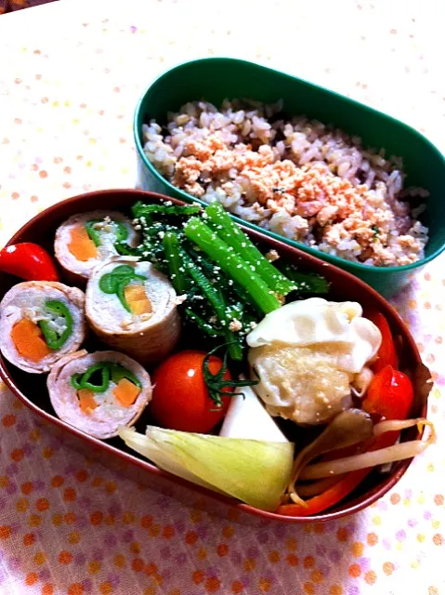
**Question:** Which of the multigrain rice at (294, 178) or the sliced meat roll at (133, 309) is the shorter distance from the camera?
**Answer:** the sliced meat roll

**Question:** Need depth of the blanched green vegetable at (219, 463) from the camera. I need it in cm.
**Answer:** approx. 31.8 centimetres

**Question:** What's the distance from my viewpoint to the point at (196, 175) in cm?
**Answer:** approx. 39.0 centimetres

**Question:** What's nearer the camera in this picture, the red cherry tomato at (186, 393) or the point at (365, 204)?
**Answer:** the red cherry tomato at (186, 393)

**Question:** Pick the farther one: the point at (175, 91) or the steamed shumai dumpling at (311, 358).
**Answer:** the point at (175, 91)

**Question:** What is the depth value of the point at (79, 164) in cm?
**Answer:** approx. 41.3 centimetres

